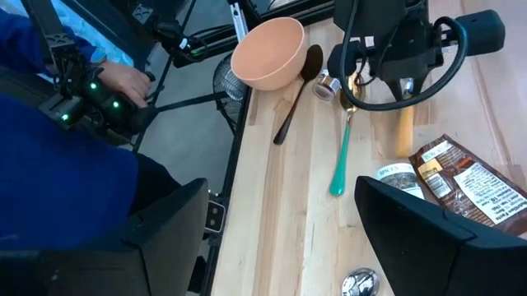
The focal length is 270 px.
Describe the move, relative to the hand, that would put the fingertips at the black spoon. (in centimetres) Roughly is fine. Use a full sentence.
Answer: For the jaws to reach the black spoon, they need to travel 8 centimeters to the right, 2 centimeters up and 42 centimeters forward.
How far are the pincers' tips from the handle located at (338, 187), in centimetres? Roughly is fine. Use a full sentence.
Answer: The separation between the fingertips and the handle located at (338, 187) measures 29 centimeters.
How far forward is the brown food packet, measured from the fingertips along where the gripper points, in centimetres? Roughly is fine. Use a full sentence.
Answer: Along the tool axis, the brown food packet sits beyond the tool tip by 16 centimeters.
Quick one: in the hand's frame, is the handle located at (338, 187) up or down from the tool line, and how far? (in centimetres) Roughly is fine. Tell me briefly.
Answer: You'd move 13 centimeters down.
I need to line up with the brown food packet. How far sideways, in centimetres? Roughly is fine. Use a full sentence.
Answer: The sideways correction needed to align the end effector with the brown food packet is 22 centimeters to the right.
